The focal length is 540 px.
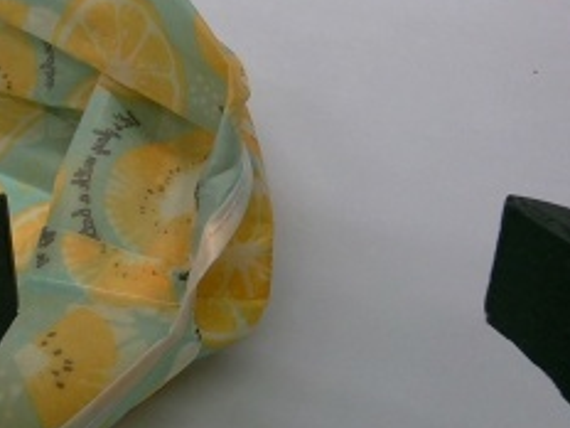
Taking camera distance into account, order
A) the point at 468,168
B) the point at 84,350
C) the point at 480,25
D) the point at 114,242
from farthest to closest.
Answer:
the point at 480,25 > the point at 468,168 > the point at 114,242 > the point at 84,350

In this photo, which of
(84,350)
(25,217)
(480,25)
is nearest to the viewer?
(84,350)

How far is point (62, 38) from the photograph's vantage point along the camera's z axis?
0.158 meters

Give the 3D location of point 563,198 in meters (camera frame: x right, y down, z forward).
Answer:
(0.106, -0.007, 0.224)

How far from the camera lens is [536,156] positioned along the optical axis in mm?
237

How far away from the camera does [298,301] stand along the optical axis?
0.179m

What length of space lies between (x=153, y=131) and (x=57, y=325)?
6.9 cm

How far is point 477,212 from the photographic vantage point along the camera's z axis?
214 mm

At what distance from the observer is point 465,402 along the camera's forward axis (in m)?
0.166

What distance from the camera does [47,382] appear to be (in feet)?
0.394

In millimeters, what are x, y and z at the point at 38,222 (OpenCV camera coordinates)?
(-88, 3, 180)

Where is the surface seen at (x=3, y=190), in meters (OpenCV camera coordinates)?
(-0.106, -0.008, 0.189)

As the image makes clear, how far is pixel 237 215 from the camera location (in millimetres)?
132

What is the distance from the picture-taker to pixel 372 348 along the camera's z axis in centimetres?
17.2

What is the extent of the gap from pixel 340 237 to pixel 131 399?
0.099 meters

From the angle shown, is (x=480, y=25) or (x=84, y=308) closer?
(x=84, y=308)

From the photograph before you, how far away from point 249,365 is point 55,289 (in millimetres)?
62

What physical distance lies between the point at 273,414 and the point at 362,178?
0.328 ft

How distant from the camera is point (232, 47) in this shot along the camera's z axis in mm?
266

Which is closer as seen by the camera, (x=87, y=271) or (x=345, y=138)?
(x=87, y=271)

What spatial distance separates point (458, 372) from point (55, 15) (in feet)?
0.539

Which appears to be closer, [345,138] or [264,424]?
[264,424]

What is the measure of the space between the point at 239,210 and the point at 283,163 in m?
0.088
